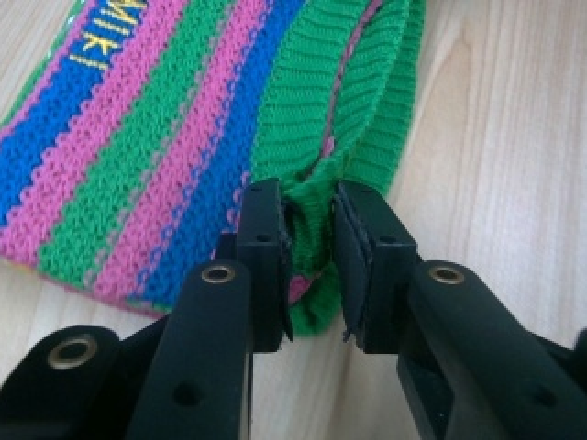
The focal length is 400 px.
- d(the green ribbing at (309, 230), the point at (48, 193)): 0.078 m
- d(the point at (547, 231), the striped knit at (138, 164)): 0.122 m
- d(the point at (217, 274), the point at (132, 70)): 0.090 m
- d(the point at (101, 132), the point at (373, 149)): 0.085 m
